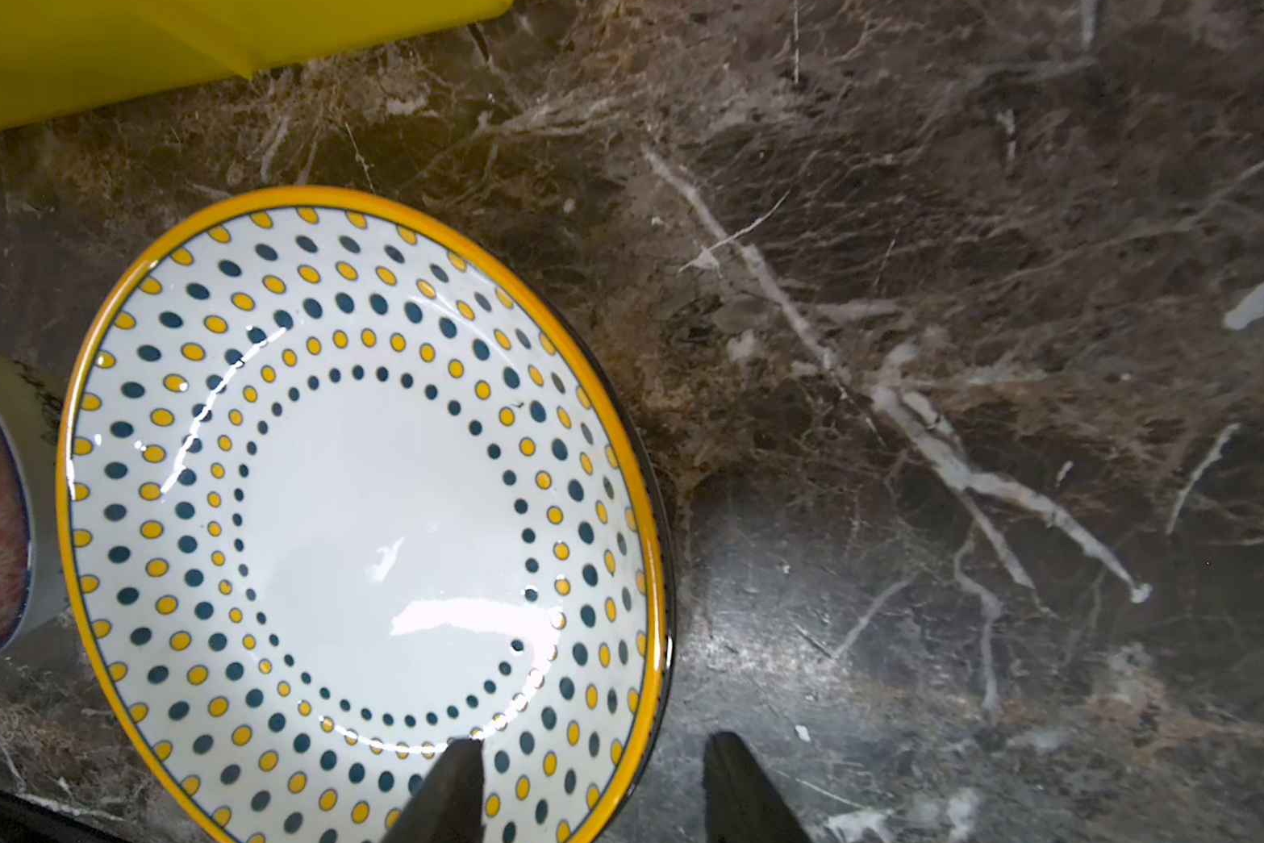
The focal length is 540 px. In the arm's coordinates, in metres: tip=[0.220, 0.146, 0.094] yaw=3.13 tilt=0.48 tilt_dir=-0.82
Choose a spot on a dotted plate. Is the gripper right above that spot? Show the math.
Dotted plate: pixel (361, 538)
Where the gripper would land: (647, 649)
Error right in the picture ≈ -0.106 m
Error up in the picture ≈ 0.011 m
Picture right, in the arm's axes = (cos(yaw), sin(yaw)) = (cos(3.13), sin(3.13)) = (-1.000, 0.012)
Picture up, in the arm's axes = (-sin(yaw), cos(yaw)) = (-0.012, -1.000)
Move = error right · picture right + error up · picture up = -0.106 · (-1.000, 0.012) + 0.011 · (-0.012, -1.000) = (0.106, -0.012) m
Goal = tip + move = (0.220, 0.146) + (0.106, -0.012) = (0.326, 0.134) m
Length of the move = √(0.106² + (-0.012)²) = 0.107 m
Lined up (within 0.02 m)? 0.107 ≥ 0.02, so no
